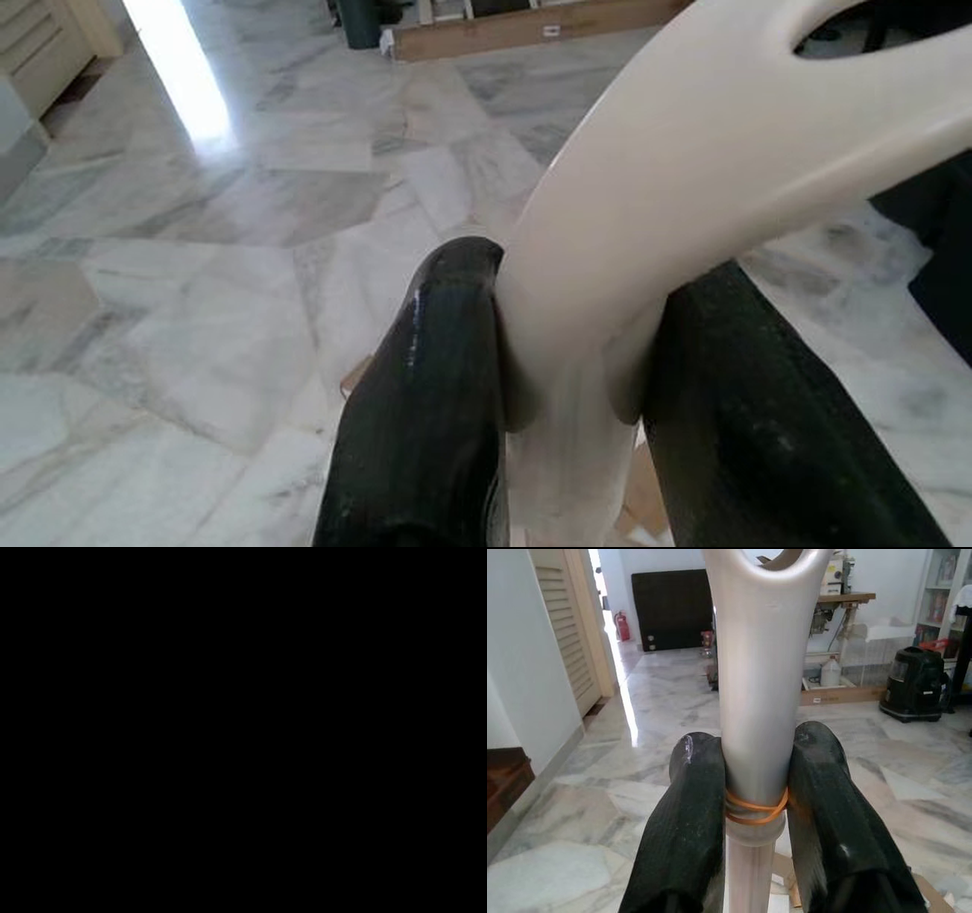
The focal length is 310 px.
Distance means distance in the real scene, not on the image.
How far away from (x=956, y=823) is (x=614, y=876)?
4.017ft

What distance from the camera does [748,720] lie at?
7.8 cm

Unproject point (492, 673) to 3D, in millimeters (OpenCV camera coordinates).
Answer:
(-965, -223, 1224)

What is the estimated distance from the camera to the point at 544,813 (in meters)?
1.29

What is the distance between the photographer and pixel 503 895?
3.152 ft

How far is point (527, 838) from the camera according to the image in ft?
3.84

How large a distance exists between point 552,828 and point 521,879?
0.23 m

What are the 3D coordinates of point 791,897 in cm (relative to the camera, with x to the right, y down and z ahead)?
(16.7, 48.3, 87.6)

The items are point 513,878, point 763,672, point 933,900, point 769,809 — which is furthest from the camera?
point 513,878

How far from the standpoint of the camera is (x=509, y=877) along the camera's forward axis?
1.02m

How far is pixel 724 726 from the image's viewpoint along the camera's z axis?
0.09m

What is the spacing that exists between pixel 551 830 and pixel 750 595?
4.615ft

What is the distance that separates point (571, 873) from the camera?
3.331ft

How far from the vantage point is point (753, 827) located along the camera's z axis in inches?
3.72

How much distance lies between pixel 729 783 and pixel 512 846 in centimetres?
140.7

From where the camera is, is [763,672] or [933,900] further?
[933,900]

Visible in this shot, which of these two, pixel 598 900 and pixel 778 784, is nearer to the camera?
pixel 778 784

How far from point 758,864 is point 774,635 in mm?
89

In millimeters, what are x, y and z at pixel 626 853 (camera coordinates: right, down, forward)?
(-371, 434, 1071)

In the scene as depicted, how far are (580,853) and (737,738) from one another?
4.014 ft

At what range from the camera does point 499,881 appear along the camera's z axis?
3.316 ft

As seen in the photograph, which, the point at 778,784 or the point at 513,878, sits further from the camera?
the point at 513,878

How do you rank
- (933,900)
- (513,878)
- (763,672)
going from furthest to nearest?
(513,878)
(933,900)
(763,672)
